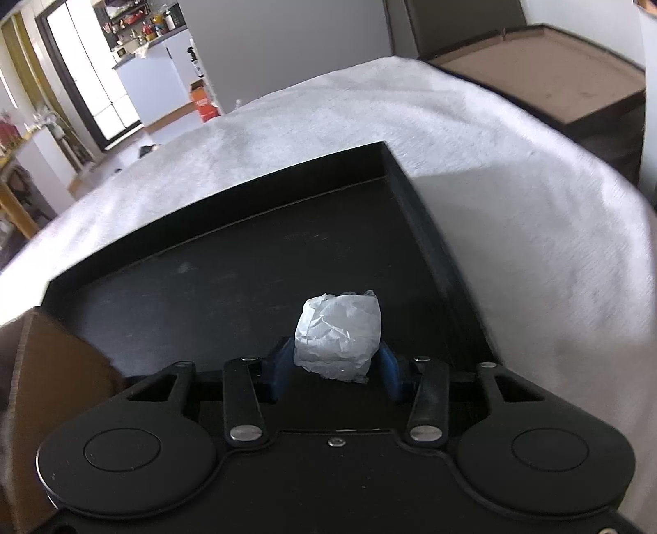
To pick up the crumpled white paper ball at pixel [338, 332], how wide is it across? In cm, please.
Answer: Around 3.5 centimetres, I'd say.
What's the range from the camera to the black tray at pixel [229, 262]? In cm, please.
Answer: Looks like 21.5 centimetres.
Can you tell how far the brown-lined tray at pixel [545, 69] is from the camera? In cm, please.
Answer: It's about 34.8 centimetres away.
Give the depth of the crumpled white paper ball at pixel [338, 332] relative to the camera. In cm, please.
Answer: Roughly 11.8 centimetres from the viewpoint.
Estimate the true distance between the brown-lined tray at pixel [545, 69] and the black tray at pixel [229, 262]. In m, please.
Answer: Roughly 0.574 metres.
